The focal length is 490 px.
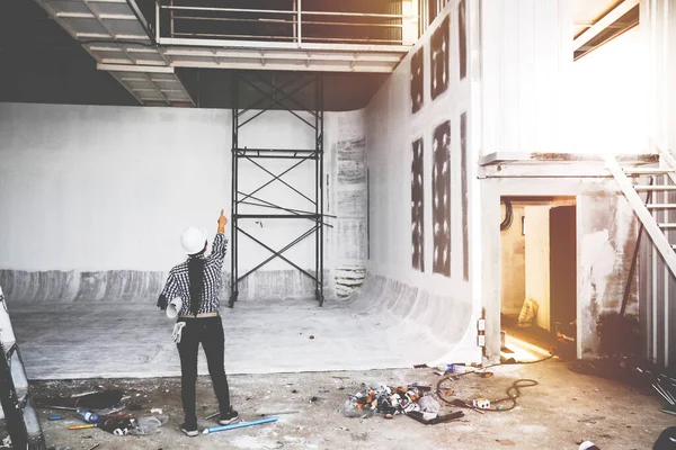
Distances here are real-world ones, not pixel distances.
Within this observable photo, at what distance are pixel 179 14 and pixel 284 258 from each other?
699cm

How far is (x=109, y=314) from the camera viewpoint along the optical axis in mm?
10695

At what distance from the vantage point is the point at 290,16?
13602mm

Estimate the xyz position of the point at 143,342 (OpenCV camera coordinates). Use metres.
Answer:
(-3.11, 1.89, 7.93)

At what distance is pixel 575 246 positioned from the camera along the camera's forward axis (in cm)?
717

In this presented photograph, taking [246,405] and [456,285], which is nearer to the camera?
[246,405]

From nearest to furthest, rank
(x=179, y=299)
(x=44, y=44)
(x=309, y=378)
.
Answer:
(x=179, y=299) → (x=309, y=378) → (x=44, y=44)

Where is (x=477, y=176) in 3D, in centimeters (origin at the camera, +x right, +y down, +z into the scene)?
(184, -65, 654)

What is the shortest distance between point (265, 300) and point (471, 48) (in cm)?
818

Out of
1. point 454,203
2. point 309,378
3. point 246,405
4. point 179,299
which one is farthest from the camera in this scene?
point 454,203

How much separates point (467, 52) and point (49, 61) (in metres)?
11.3

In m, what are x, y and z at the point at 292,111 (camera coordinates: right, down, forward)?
(-1.18, -2.93, 12.82)

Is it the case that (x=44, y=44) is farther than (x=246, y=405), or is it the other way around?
(x=44, y=44)

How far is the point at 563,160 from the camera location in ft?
19.8

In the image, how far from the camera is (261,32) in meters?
13.8

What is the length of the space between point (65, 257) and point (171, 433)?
9.71 meters

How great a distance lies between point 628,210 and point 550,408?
3.36 meters

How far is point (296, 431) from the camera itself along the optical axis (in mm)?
4438

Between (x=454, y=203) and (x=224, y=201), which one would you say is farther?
(x=224, y=201)

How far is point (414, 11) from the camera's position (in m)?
9.36

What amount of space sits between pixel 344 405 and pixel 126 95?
1120cm

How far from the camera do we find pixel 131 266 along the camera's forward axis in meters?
12.6

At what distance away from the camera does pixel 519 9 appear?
6.56 meters
